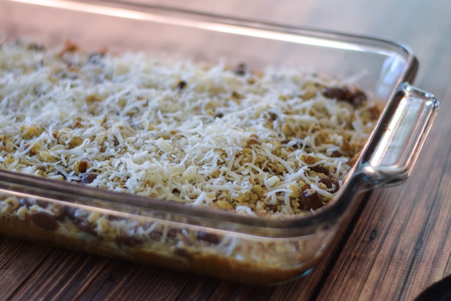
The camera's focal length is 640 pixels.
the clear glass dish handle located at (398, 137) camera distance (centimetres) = 29
